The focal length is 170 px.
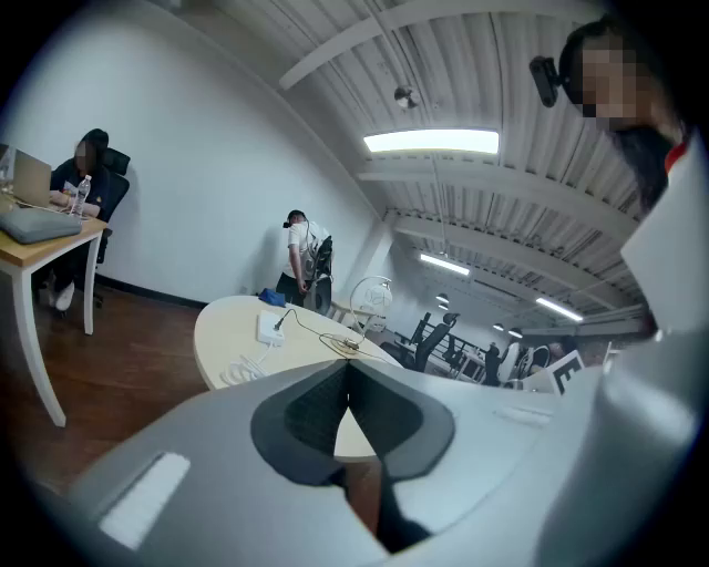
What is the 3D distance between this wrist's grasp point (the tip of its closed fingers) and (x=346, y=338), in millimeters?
741

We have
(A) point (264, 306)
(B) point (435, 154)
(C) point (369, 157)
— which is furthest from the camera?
(C) point (369, 157)

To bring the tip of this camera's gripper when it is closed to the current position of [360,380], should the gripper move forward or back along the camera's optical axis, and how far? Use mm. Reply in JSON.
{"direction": "back", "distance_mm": 20}

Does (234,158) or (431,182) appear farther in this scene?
(431,182)

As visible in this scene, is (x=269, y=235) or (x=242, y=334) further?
(x=269, y=235)

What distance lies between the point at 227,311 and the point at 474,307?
16.905 ft

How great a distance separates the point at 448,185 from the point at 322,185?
1756 millimetres

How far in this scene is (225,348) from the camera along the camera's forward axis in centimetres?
35.3

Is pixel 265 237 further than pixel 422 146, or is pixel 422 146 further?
pixel 265 237

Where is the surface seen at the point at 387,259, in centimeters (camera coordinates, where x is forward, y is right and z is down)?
(400.3, 85.3, -55.5)

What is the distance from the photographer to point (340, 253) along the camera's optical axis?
2.833 meters

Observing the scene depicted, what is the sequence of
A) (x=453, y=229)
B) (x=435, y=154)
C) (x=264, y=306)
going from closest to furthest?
(x=264, y=306) < (x=435, y=154) < (x=453, y=229)

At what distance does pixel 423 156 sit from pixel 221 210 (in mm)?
2388

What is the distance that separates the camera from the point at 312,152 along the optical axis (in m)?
1.753

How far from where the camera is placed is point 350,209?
2626 mm

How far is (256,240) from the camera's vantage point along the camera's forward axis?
1709mm

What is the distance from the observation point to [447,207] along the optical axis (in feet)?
8.039

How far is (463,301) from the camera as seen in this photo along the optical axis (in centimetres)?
412.4

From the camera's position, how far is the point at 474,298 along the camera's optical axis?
13.078 feet

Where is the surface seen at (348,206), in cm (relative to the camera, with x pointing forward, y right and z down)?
(256.7, -6.1, -123.1)

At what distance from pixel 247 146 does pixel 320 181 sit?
3.303 feet

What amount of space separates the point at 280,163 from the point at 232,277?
1.387 metres

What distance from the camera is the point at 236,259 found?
1608 millimetres

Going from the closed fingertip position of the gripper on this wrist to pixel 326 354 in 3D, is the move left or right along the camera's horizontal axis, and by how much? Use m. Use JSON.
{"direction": "left", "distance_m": 0.108}

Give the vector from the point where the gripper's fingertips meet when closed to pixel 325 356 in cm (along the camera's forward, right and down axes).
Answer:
(48.6, -11.0, 22.5)

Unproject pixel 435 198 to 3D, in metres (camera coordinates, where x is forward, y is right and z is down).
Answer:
(2.393, 1.363, -1.365)

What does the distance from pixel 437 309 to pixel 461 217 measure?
267.5 cm
